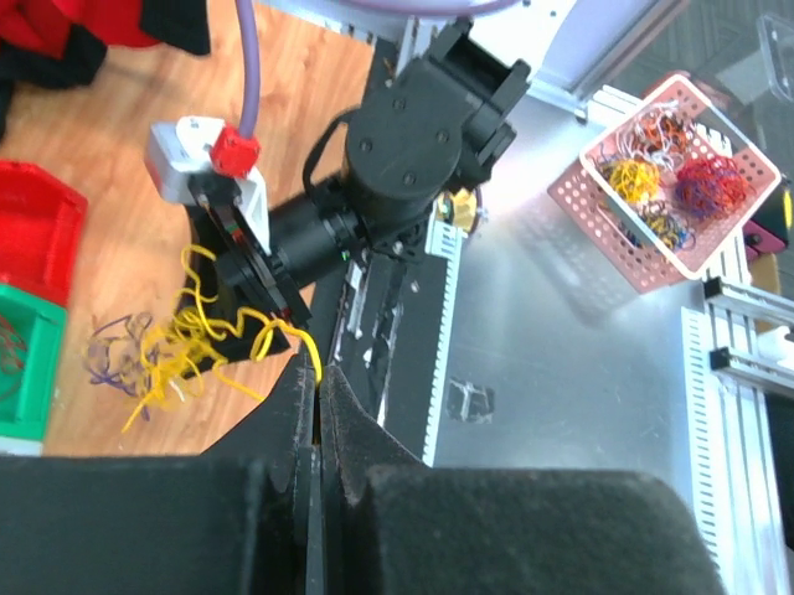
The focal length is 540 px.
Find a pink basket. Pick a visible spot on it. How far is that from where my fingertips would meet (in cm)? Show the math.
Where the fingertips would meet: at (315, 369), depth ≈ 14.9 cm
Pink basket: at (654, 265), depth ≈ 67.5 cm
Forward = object depth − fingertip depth = 67.5 − 14.9 = 52.6 cm
Right of the fingertips ≈ 42.7 cm
Down from the fingertips ≈ -6.6 cm
Straight-line distance = √(forward² + right² + down²) = √(52.6² + 42.7² + (-6.6)²) = 68.1 cm
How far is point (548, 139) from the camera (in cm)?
79.0
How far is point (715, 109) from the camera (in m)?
0.786
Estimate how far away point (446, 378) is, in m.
0.603
